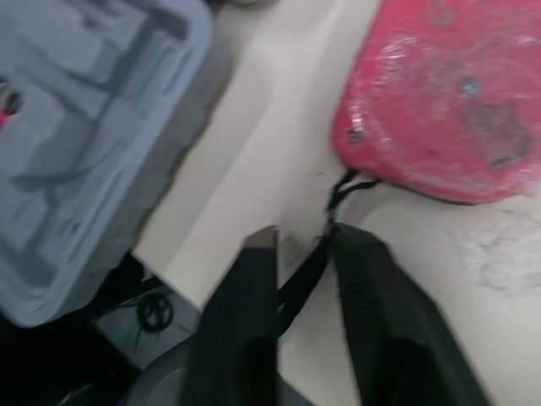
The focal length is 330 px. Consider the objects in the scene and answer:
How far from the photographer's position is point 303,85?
0.12 meters

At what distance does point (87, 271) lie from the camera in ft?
0.36

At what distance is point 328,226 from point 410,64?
0.05m

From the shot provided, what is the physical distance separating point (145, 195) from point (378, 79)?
0.08 metres

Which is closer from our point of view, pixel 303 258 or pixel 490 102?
pixel 490 102

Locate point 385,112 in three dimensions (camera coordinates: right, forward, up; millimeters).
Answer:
(31, 91, 25)

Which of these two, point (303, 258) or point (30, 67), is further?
point (30, 67)

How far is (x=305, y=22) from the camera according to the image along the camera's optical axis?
0.12 m

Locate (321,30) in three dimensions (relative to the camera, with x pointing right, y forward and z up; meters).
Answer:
(0.018, 0.119, 0.062)

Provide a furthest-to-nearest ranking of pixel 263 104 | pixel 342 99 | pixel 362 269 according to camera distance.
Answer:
pixel 263 104, pixel 342 99, pixel 362 269

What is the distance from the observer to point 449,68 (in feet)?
0.29

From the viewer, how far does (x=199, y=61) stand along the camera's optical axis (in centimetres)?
10.3

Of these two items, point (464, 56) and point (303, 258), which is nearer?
point (464, 56)

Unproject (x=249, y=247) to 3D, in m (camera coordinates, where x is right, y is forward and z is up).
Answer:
(-0.005, 0.081, -0.011)

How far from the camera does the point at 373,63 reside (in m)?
0.09

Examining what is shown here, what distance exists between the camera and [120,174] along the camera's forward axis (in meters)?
0.11

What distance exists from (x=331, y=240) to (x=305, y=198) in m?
0.03

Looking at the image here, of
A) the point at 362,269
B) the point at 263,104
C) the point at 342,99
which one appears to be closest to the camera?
the point at 362,269

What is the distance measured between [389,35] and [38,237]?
0.15 metres

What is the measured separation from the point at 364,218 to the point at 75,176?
11.6 centimetres

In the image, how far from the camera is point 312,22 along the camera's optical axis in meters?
0.12

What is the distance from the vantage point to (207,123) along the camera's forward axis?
12.6cm
